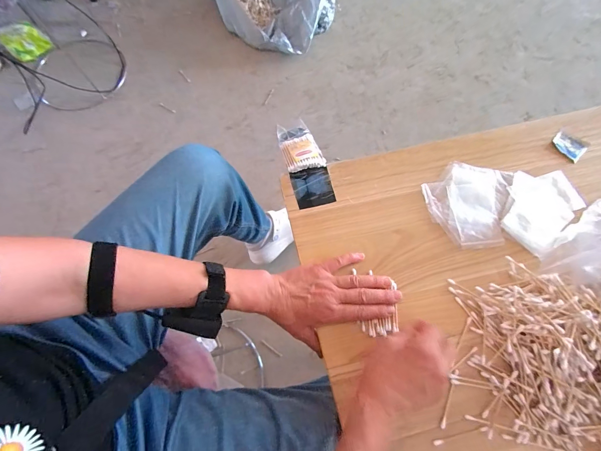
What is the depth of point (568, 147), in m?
0.504
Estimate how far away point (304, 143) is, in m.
0.501
